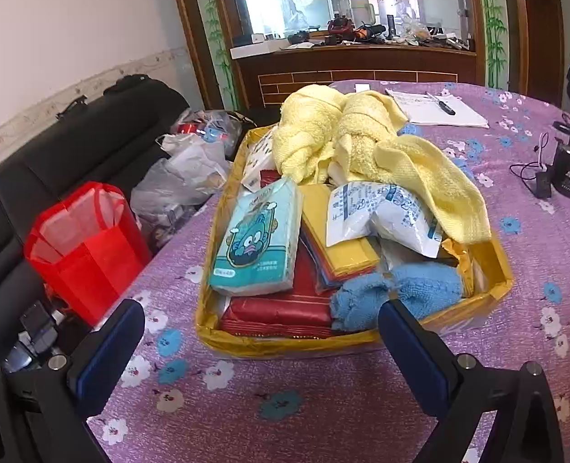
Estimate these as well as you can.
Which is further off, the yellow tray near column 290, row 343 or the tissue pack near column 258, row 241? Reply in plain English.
For the yellow tray near column 290, row 343 versus the tissue pack near column 258, row 241, the deeper object is the tissue pack.

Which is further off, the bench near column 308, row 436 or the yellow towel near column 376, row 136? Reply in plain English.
For the bench near column 308, row 436 versus the yellow towel near column 376, row 136, the deeper object is the yellow towel.

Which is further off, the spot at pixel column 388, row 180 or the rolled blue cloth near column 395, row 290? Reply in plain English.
For the spot at pixel column 388, row 180 versus the rolled blue cloth near column 395, row 290, the deeper object is the spot at pixel column 388, row 180.

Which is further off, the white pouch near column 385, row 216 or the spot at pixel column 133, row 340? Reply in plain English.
For the white pouch near column 385, row 216 versus the spot at pixel column 133, row 340, the deeper object is the white pouch near column 385, row 216.

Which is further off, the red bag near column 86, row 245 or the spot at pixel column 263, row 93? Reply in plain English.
For the red bag near column 86, row 245 versus the spot at pixel column 263, row 93, the deeper object is the spot at pixel column 263, row 93.

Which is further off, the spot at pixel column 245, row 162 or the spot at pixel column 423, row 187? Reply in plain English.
For the spot at pixel column 245, row 162 versus the spot at pixel column 423, row 187, the deeper object is the spot at pixel column 245, row 162.

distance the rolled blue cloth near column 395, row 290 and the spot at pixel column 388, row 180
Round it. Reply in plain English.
Going straight from the rolled blue cloth near column 395, row 290 to the spot at pixel column 388, row 180 covers 0.07m.

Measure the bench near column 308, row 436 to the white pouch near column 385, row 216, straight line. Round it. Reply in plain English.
The direct distance between the bench near column 308, row 436 and the white pouch near column 385, row 216 works out to 0.13m.

